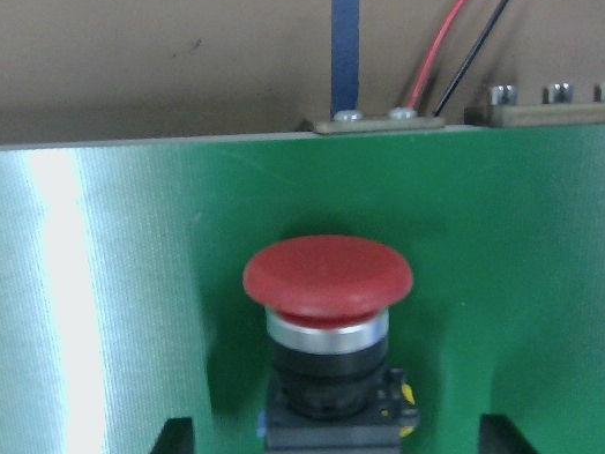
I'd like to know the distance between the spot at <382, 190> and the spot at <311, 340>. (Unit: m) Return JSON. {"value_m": 0.046}
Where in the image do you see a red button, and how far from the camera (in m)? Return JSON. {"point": [328, 311], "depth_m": 0.119}
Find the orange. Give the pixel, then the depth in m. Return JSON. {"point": null, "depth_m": null}
